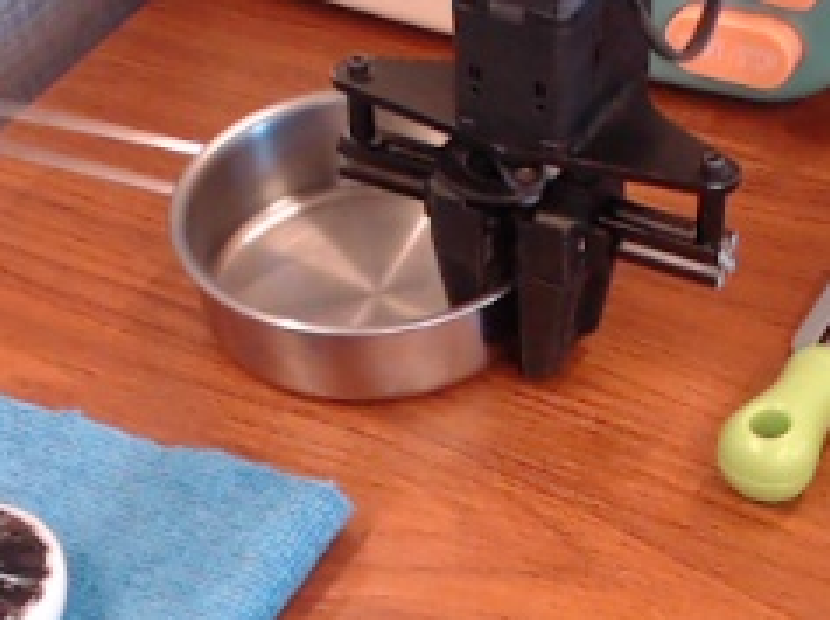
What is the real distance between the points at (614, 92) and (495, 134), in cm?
3.1
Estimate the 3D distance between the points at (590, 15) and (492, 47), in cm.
2.2
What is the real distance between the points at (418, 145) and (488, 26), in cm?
5.5
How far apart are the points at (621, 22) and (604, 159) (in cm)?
3.2
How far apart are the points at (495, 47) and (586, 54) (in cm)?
2.0
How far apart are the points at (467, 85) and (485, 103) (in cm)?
0.5
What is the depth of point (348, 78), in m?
0.50
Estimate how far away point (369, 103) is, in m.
0.51
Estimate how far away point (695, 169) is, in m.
0.47
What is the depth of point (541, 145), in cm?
47.6
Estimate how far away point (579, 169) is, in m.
0.48
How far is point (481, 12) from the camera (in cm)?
46.1
